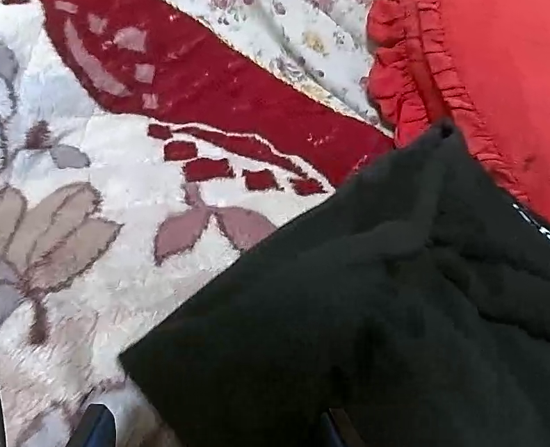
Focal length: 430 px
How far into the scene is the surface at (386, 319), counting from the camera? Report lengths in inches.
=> Around 5.6 in.
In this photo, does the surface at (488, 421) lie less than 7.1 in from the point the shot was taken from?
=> yes
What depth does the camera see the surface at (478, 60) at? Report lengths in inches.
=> It's about 11.0 in away.
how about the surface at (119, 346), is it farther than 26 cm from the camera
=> no
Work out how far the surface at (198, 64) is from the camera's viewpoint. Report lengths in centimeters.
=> Looks like 32.5 cm.
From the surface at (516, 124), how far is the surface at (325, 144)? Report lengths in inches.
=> It comes to 5.7 in.
